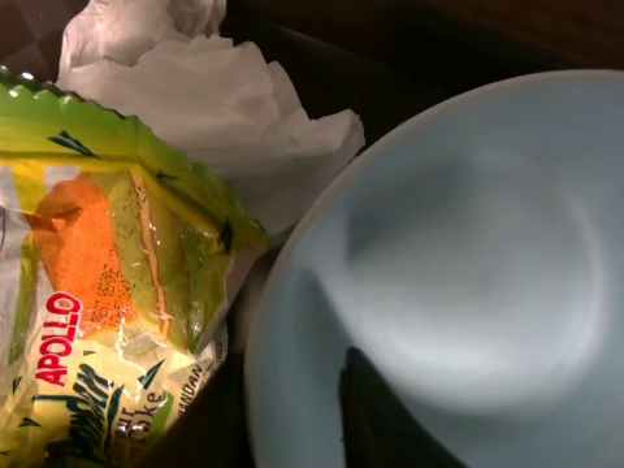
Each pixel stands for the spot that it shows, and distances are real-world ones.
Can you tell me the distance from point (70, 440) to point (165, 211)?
91 millimetres

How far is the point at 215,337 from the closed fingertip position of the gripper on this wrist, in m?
0.020

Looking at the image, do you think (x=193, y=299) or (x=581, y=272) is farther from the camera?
(x=581, y=272)

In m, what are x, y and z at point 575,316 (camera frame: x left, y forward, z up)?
(-0.078, 0.129, -0.024)

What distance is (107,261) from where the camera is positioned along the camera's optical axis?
8.7 centimetres

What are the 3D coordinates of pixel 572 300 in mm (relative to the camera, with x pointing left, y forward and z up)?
(-77, 128, -20)

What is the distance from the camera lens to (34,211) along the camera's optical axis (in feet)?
0.235

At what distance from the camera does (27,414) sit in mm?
108

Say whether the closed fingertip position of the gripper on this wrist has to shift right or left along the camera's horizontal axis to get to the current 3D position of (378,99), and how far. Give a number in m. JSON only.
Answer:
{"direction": "right", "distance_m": 0.025}

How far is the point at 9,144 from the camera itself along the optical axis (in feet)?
0.197

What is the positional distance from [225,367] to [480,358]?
0.090 m

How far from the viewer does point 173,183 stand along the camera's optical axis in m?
0.070

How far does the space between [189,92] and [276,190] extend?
0.029m

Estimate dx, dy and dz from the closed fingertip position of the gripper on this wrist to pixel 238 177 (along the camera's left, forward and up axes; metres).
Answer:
(0.011, 0.001, 0.047)

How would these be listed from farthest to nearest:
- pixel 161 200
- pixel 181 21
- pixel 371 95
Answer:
1. pixel 371 95
2. pixel 181 21
3. pixel 161 200

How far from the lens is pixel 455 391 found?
0.453 feet

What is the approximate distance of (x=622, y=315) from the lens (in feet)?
0.405

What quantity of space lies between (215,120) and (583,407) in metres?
0.134

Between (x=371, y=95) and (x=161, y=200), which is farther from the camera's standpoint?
(x=371, y=95)

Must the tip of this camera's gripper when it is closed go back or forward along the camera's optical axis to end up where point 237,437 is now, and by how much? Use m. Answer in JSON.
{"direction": "back", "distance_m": 0.021}

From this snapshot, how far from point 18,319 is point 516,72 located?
0.470 feet

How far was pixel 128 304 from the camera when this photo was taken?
0.314 ft

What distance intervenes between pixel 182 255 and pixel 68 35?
2.48 inches

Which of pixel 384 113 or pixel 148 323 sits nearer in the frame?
pixel 148 323

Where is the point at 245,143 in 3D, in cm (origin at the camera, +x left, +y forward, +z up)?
(1.5, 9.3, 2.0)

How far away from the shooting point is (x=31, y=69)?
109mm

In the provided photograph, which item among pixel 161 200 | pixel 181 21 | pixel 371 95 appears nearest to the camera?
pixel 161 200
